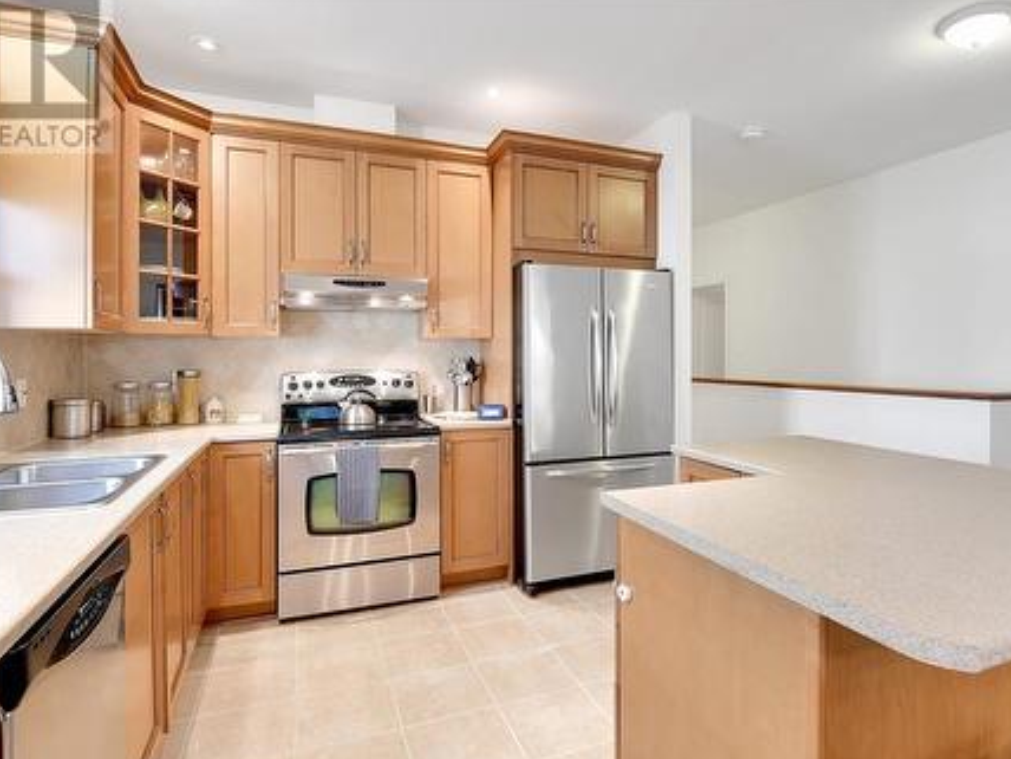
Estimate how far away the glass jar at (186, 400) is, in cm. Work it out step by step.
Edges: (188, 368), (187, 425)
True span: about 28.6 cm
Apparent span = sqrt((188 - 187)^2 + (425 - 368)^2) = 57 px
Focal length: about 600 px
Distance from the camera = focal length * true span / apparent span = 600 * 28.6 / 57 = 301.1 cm
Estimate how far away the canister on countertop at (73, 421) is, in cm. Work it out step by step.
Edges: (48, 418), (92, 418)
True span: about 18.4 cm
Apparent span = 92 - 48 = 44 px
Distance from the camera = focal length * true span / apparent span = 600 * 18.4 / 44 = 250.9 cm
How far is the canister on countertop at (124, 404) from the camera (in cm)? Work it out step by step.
Edges: (126, 379), (126, 428)
True span: about 23.5 cm
Apparent span = 428 - 379 = 49 px
Distance from the camera = focal length * true span / apparent span = 600 * 23.5 / 49 = 287.8 cm
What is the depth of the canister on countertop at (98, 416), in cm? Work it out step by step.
Edges: (99, 398), (98, 433)
True span: about 15.9 cm
Apparent span = sqrt((99 - 98)^2 + (433 - 398)^2) = 35 px
Distance from the camera = focal length * true span / apparent span = 600 * 15.9 / 35 = 272.6 cm
